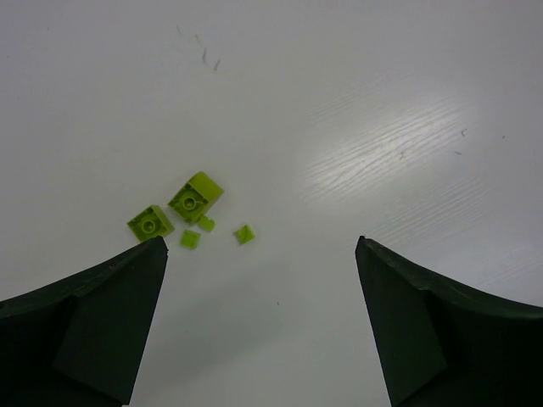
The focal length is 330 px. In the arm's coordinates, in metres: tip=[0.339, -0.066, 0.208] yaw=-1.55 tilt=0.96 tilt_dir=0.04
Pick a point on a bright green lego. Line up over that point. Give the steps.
Bright green lego: pixel (200, 192)
Spot straight below the gripper: (275, 238)
Error right in the picture ≈ -0.072 m
Error up in the picture ≈ 0.047 m
Picture right, in the arm's axes = (cos(yaw), sin(yaw)) = (cos(-1.55), sin(-1.55)) = (0.021, -1.000)
Picture up, in the arm's axes = (-sin(yaw), cos(yaw)) = (1.000, 0.021)
Move = error right × picture right + error up × picture up = -0.072 × (0.021, -1.000) + 0.047 × (1.000, 0.021) = (0.045, 0.073) m
Target = tip + move = (0.339, -0.066) + (0.045, 0.073) = (0.384, 0.007) m
Distance to move = √(0.045² + 0.073²) = 0.086 m
Lined up before the move (within 0.02 m)? 0.086 ≥ 0.02, so no
